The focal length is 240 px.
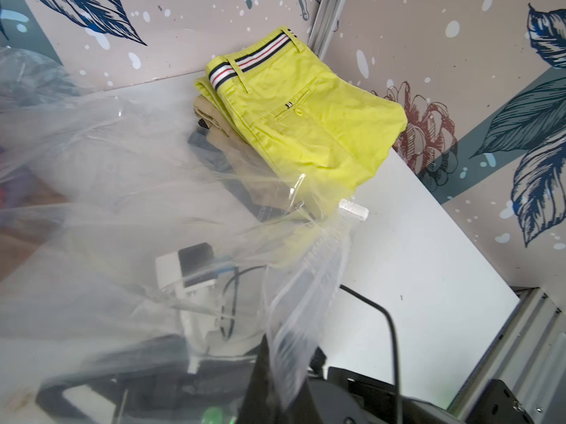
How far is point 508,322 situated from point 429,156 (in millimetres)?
330

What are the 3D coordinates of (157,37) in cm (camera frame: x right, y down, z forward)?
(-24.5, -31.7, 44.8)

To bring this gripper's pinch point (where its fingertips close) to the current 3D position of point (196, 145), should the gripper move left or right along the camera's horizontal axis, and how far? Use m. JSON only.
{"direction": "left", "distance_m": 0.154}

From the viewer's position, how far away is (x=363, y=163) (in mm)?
385

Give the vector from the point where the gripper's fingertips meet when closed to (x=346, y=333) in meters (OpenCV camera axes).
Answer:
(0.096, 0.120, 0.264)

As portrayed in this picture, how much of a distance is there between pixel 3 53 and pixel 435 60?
0.733 meters

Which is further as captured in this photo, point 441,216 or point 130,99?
point 441,216

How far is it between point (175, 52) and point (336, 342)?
0.591m

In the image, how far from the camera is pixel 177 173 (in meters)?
0.392

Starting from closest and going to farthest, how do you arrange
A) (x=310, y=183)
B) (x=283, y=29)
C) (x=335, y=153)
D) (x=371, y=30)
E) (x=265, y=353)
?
(x=265, y=353) < (x=310, y=183) < (x=335, y=153) < (x=283, y=29) < (x=371, y=30)

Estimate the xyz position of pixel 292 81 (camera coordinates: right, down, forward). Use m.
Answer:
(0.016, -0.206, 0.397)

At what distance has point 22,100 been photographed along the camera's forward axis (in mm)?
372

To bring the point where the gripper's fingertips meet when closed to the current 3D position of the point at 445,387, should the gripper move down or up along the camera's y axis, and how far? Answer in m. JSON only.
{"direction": "down", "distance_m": 0.196}

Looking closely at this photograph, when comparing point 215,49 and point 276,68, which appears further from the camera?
point 215,49

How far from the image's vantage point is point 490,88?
0.420 meters

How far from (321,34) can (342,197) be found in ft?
1.683

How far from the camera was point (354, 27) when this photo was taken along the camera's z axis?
569 millimetres

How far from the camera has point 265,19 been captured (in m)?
0.550

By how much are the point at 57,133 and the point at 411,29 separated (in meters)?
0.667

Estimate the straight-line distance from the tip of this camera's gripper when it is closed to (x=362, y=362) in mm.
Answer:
318

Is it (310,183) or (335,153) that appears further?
(335,153)

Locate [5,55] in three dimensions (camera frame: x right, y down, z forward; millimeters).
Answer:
(-424, -223, 343)

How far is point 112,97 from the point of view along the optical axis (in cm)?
42.3

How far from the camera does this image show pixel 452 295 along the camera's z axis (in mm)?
433

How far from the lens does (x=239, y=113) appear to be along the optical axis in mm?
309

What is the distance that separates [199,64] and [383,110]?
40.9cm

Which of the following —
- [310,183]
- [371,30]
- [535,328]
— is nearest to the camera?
[310,183]
